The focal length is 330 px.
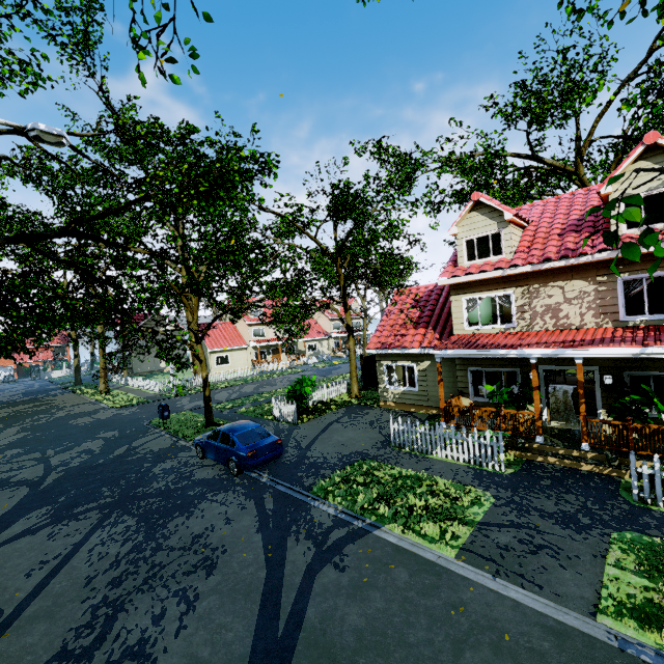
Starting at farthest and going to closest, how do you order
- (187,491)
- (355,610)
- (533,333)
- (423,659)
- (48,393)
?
(48,393) > (533,333) > (187,491) > (355,610) > (423,659)

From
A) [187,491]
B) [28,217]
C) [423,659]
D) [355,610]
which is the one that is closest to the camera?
[423,659]

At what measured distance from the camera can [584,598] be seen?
557 cm

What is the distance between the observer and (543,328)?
12.1 meters

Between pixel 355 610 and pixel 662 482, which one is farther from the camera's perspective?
pixel 662 482

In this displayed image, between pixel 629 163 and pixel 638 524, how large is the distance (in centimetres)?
996

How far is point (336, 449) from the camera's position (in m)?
13.0

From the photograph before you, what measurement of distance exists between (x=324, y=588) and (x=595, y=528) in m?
5.89

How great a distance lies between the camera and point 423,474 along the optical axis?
33.5 feet

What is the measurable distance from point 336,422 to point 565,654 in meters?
12.1

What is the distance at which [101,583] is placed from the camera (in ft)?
22.7

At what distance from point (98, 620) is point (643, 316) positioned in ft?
50.8

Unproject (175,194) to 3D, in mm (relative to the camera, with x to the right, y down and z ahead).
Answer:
(-3788, -3335, 8055)

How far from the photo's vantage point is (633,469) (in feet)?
26.0

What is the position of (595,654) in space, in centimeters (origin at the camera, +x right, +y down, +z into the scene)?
(371, 455, 469)

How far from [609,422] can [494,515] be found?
4.73 m

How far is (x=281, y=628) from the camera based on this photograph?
5.50 m

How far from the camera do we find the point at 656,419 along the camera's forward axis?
10172 mm

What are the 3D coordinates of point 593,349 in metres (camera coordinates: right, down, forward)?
(7.50, 0.49, 9.50)

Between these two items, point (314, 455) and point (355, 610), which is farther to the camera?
point (314, 455)

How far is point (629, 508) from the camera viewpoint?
303 inches

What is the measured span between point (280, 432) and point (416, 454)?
683 cm

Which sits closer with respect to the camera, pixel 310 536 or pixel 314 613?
pixel 314 613
